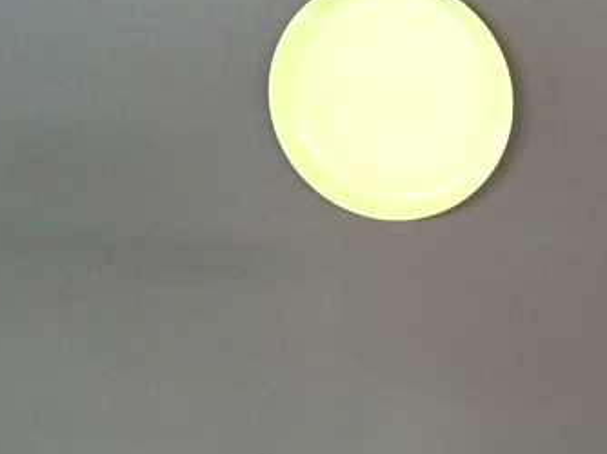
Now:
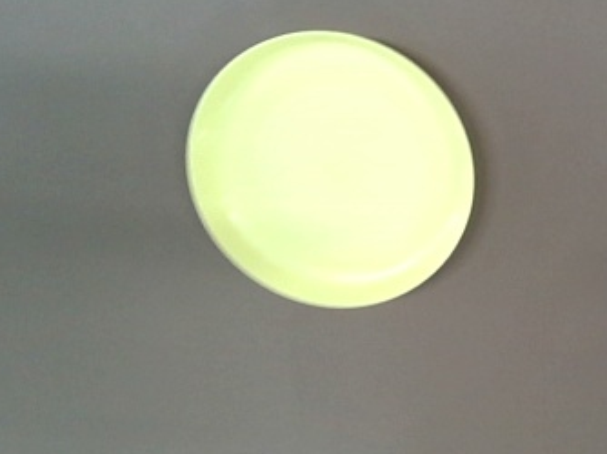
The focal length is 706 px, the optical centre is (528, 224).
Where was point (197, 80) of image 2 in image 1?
[281, 16]
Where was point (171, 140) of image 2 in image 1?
[253, 66]
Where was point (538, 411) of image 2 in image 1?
[553, 328]
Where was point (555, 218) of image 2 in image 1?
[578, 152]
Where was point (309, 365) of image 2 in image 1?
[354, 276]
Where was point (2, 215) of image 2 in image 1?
[100, 125]
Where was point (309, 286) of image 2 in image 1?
[362, 200]
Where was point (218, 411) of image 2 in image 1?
[270, 315]
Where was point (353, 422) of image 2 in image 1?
[388, 330]
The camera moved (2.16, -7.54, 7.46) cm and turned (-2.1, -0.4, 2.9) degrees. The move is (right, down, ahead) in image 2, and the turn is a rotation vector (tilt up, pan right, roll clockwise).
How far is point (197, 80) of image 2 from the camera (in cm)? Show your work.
Same point in image 1: (281, 16)
Lens distortion: small
Without the rotation = (281, 16) rotated by (2.1, 0.4, -2.9) degrees = (273, 1)
Shift in y = 1 - 80 = -79 px
Pixels from centre = 1 - 224 = -223 px
Depth = (focal length * move down - pixels from centre * move ahead) / shift = (706 * (-7.54) - (-223) * 7.46) / (-79) = (-5323.24 - (-1663.58)) / (-79) = -3659.66 / (-79) = 46.3 cm
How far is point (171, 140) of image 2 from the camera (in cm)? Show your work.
Same point in image 1: (253, 66)
Lens distortion: small
Without the rotation = (253, 66) rotated by (2.1, 0.4, -2.9) degrees = (248, 53)
Shift in y = 53 - 140 = -87 px
Pixels from centre = 53 - 224 = -171 px
Depth = (focal length * move down - pixels from centre * move ahead) / shift = (706 * (-7.54) - (-171) * 7.46) / (-87) = (-5323.24 - (-1275.66)) / (-87) = -4047.58 / (-87) = 46.5 cm
